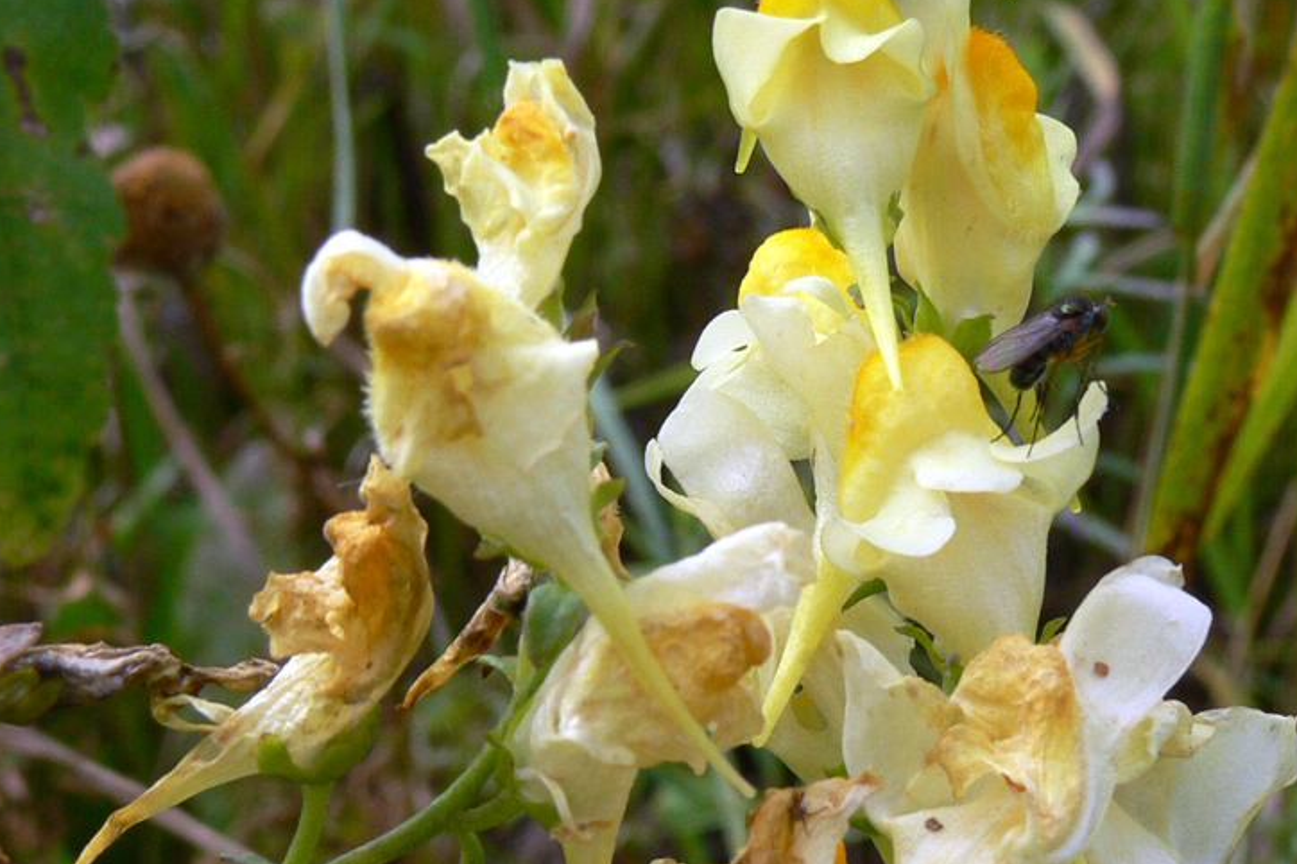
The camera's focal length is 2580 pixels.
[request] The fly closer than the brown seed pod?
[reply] Yes
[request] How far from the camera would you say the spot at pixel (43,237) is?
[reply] 14.7 centimetres
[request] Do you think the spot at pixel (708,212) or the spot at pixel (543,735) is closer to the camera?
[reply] The spot at pixel (543,735)
